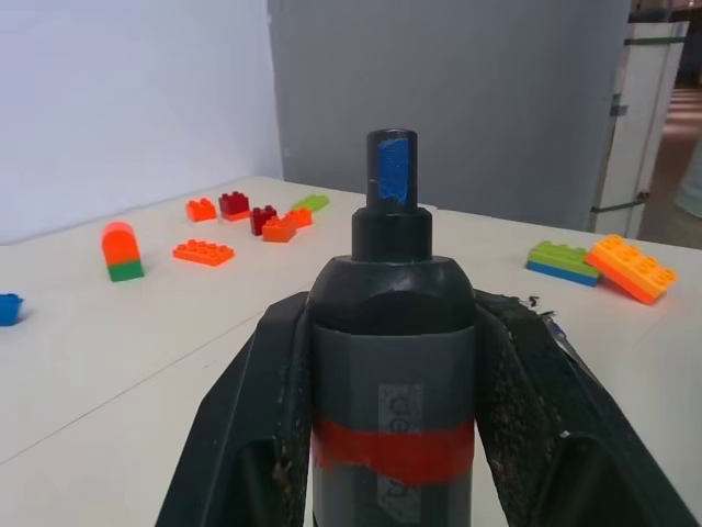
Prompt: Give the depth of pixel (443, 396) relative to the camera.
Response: 78 mm

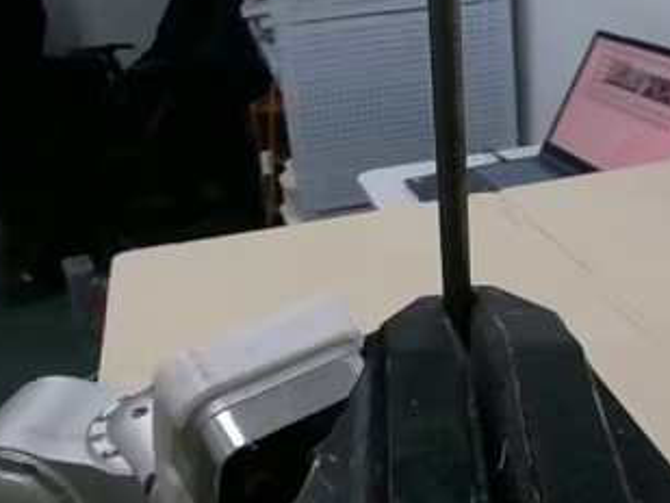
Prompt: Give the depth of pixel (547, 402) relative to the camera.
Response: 71 mm

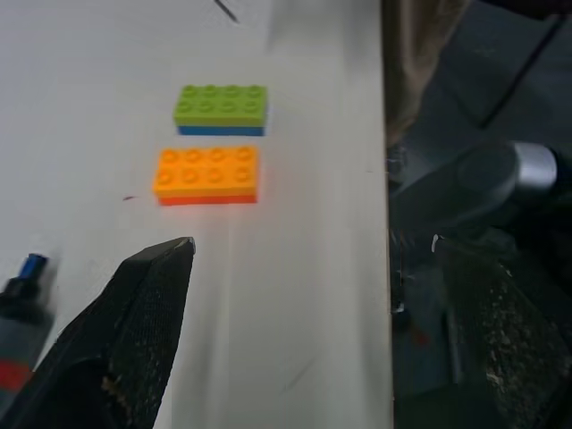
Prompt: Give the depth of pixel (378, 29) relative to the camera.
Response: 303 mm

